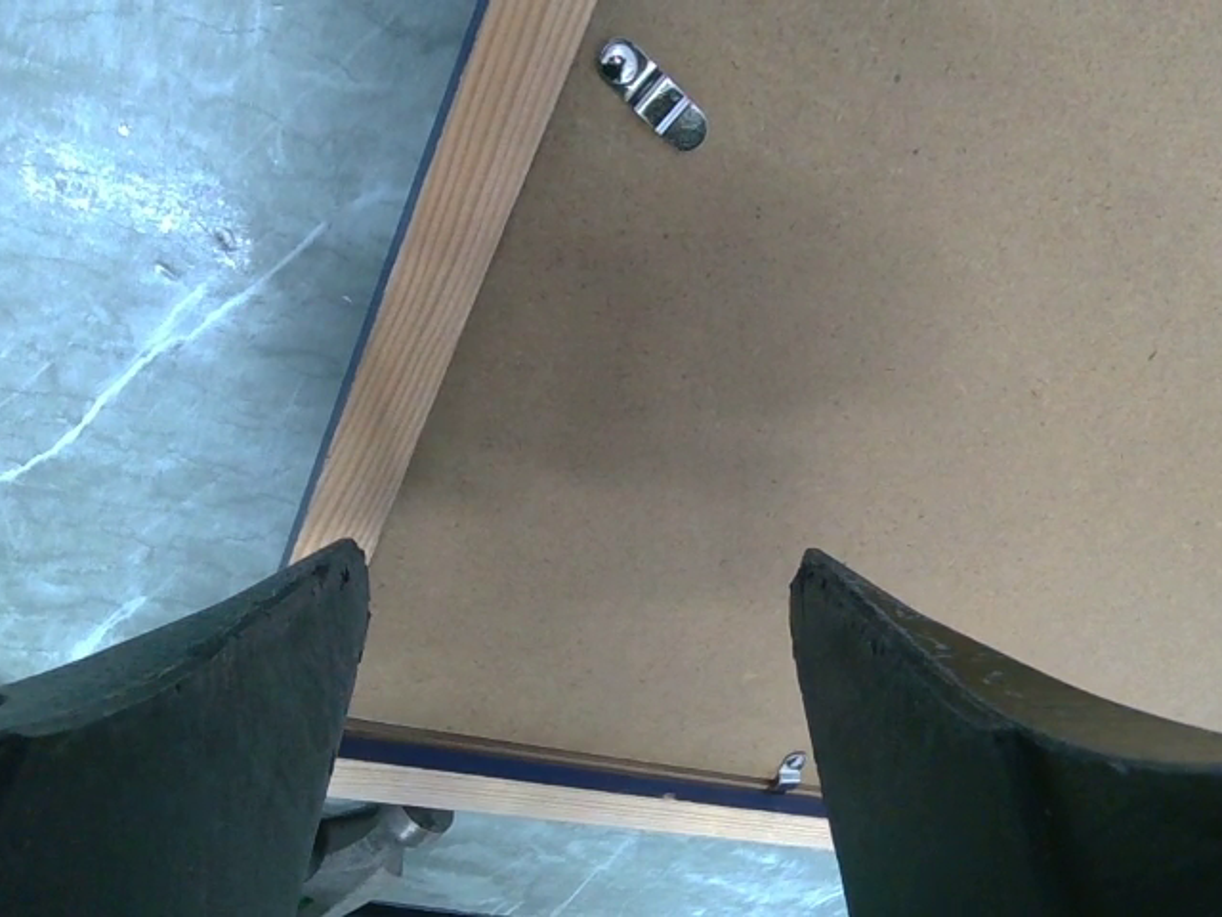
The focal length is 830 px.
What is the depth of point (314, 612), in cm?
12.0
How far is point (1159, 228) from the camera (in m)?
0.18
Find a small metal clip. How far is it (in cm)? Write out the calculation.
Position in the image: (634, 77)
Opposite edges: (604, 46), (700, 142)
Size in pixels = √((700 − 604)² + (142 − 46)²) = 136 px
Actual size ≈ 2.5 cm
Depth = focal length × actual size ÷ size in pixels = 830 × 2.5 ÷ 136 = 15.3 cm
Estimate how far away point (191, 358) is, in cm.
16.2
